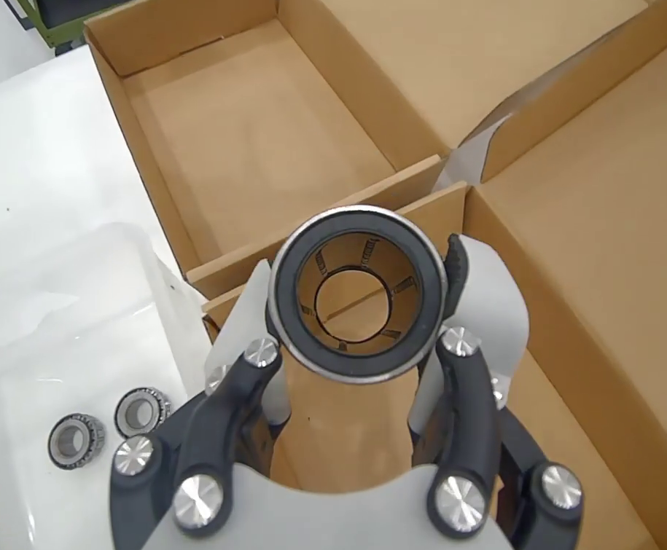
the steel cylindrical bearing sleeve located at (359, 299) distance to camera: 28cm
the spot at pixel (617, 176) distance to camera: 19cm
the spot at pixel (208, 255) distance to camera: 30cm
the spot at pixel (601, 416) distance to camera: 21cm
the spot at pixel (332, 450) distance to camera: 25cm
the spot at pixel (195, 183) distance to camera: 33cm
